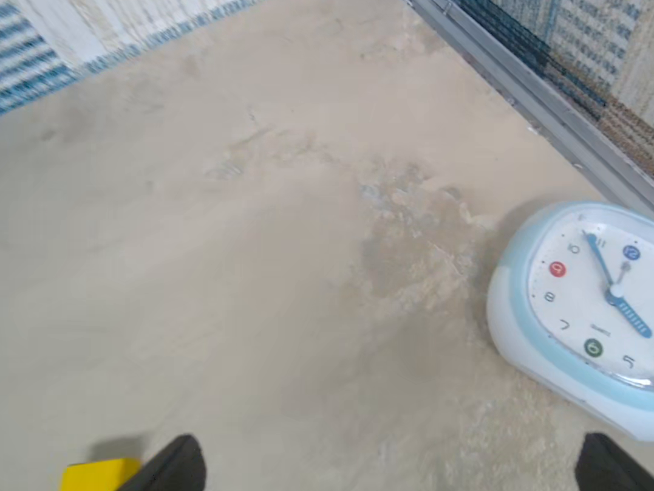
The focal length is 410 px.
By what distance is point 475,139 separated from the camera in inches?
11.02

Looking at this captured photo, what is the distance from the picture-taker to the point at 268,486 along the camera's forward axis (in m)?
0.209

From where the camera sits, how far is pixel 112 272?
0.967 ft

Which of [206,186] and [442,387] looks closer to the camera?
[442,387]

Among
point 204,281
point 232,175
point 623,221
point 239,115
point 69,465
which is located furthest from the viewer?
point 239,115

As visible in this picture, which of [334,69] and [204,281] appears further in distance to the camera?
[334,69]

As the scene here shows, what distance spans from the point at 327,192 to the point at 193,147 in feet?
0.406

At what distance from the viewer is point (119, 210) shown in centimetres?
32.1

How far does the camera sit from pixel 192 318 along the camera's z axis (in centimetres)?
26.3

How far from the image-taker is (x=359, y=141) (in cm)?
30.6

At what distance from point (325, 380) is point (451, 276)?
0.090 metres

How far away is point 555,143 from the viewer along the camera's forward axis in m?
0.275

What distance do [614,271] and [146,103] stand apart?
1.245ft

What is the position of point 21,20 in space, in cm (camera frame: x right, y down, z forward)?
(-25.3, -17.8, 38.6)

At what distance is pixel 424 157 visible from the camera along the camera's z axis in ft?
0.937

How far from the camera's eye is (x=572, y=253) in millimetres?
186

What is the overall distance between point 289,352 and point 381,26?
286mm

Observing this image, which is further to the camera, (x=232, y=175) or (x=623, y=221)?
(x=232, y=175)

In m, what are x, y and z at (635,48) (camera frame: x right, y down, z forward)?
(0.195, -0.116, 0.228)

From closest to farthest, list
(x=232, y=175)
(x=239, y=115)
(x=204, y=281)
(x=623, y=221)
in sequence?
(x=623, y=221), (x=204, y=281), (x=232, y=175), (x=239, y=115)

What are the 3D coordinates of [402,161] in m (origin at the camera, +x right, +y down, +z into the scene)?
(0.056, -0.057, 0.289)

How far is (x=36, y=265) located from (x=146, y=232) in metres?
0.075

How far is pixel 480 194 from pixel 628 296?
4.25 inches
